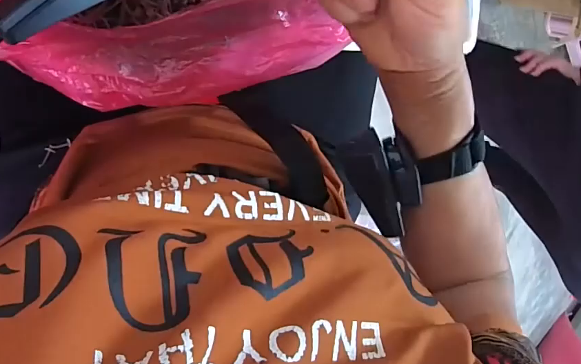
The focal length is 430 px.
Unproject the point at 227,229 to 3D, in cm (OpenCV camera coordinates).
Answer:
(-3.3, 2.5, 22.3)

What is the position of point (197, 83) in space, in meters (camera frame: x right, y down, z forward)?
(-0.058, -0.062, 0.258)

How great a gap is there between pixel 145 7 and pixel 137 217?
0.151 metres

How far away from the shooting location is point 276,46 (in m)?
0.266

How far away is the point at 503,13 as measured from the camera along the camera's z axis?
131.8cm

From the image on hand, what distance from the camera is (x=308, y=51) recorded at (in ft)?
0.887

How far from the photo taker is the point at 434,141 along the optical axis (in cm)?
25.3

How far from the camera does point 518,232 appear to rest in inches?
77.06

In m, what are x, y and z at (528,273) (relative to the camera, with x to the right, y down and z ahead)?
(1.442, 0.549, 2.190)

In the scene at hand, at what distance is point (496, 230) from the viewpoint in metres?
0.290

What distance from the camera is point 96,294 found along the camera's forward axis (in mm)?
147

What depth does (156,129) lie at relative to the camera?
0.329 meters

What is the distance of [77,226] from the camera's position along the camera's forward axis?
17.4 centimetres
